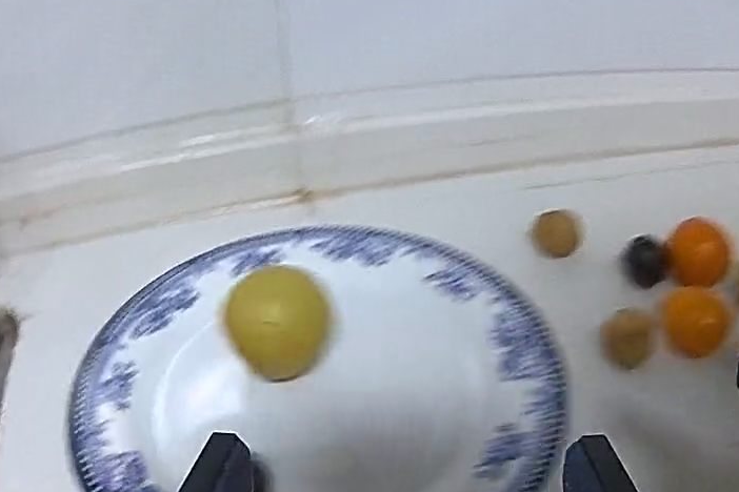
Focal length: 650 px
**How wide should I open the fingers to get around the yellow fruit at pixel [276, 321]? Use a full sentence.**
The estimated width of the yellow fruit at pixel [276, 321] is 0.048m.

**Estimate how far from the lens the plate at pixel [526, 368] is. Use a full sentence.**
The camera is separated from the plate at pixel [526, 368] by 0.281m.

